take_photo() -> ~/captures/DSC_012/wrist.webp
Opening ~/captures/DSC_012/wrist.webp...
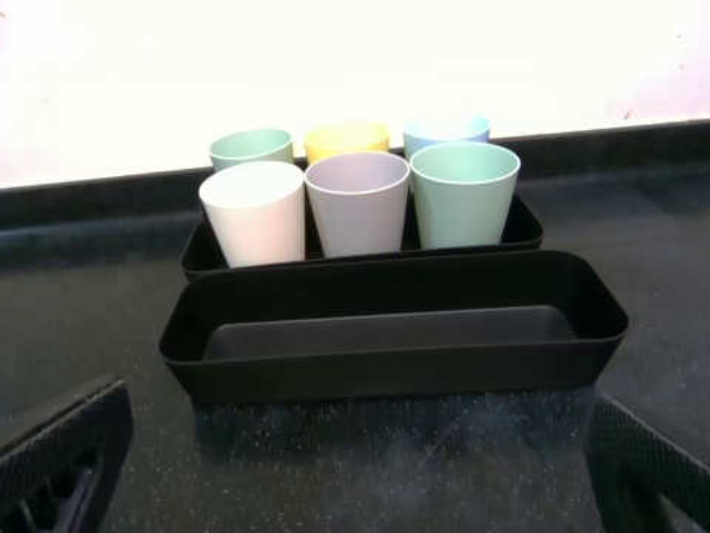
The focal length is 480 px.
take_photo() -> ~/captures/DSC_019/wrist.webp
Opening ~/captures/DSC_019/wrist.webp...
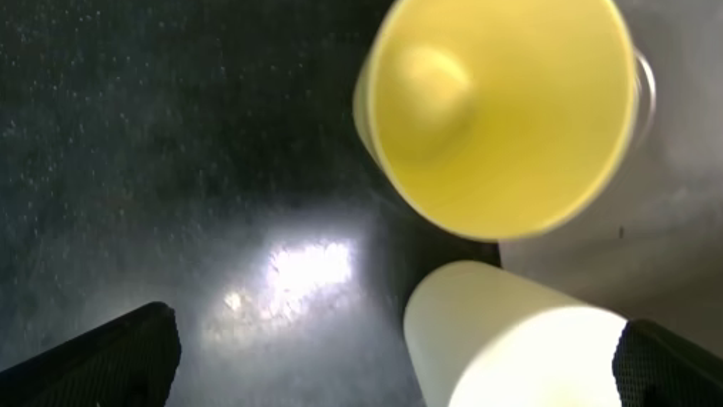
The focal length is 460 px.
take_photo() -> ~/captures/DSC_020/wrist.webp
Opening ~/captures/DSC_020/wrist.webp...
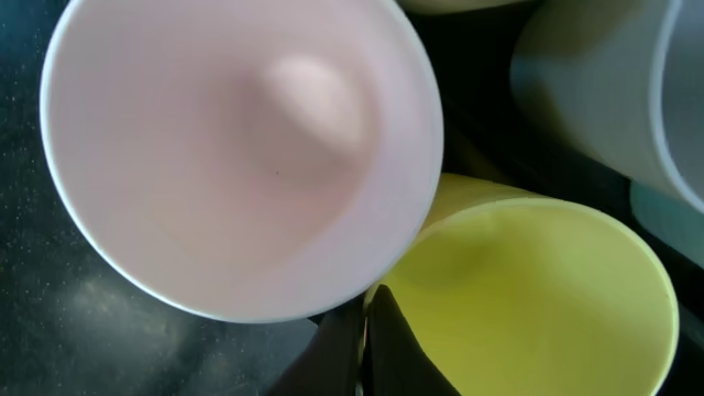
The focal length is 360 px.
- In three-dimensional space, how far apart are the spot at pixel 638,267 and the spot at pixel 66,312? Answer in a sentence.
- In the real scene, the spot at pixel 638,267 and the spot at pixel 66,312 are separated by 9 in, point to point.
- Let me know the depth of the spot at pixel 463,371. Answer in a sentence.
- Looking through the camera, the spot at pixel 463,371 is about 5 in away.
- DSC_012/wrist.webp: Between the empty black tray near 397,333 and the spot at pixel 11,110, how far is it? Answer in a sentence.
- Measured in 3D, the distance from the spot at pixel 11,110 to the empty black tray near 397,333 is 18 in.
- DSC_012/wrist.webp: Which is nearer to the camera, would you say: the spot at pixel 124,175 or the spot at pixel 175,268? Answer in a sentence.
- Between the spot at pixel 124,175 and the spot at pixel 175,268, the one closer to the camera is the spot at pixel 175,268.
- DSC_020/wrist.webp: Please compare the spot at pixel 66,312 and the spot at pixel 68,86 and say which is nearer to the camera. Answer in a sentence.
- Out of the spot at pixel 66,312 and the spot at pixel 68,86, closest to the camera is the spot at pixel 68,86.
